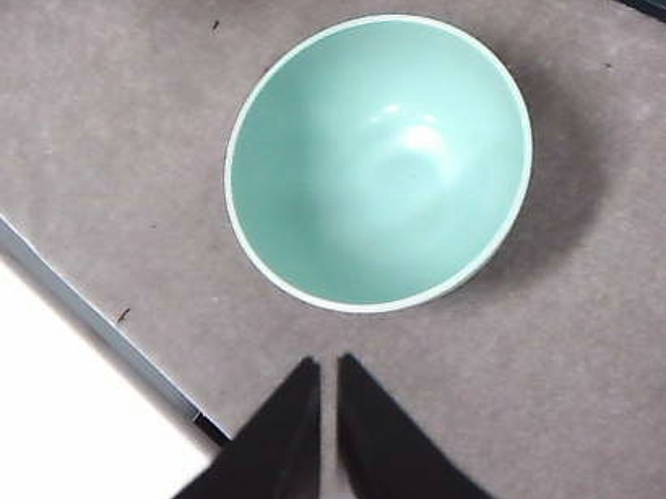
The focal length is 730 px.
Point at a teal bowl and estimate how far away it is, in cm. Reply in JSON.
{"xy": [379, 158], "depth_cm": 33.3}
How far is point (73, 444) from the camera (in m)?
0.34
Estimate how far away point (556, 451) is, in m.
0.28
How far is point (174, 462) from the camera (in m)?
0.33
